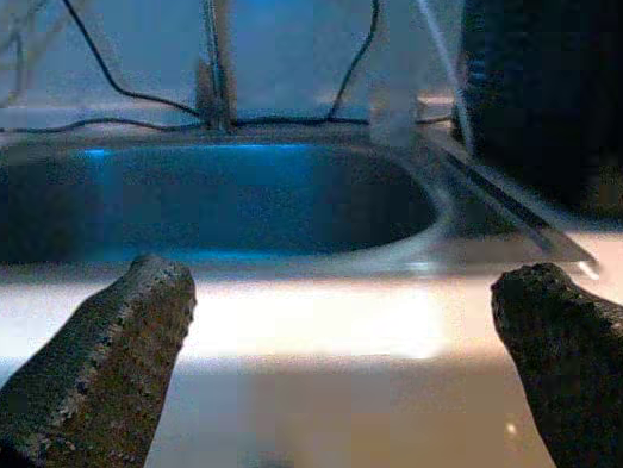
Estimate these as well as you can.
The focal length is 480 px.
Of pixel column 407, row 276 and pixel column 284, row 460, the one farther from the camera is pixel column 407, row 276.
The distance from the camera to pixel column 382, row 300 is 24.0 centimetres.
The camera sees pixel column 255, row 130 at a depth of 66.3 centimetres.
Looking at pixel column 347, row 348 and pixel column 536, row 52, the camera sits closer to pixel column 347, row 348.
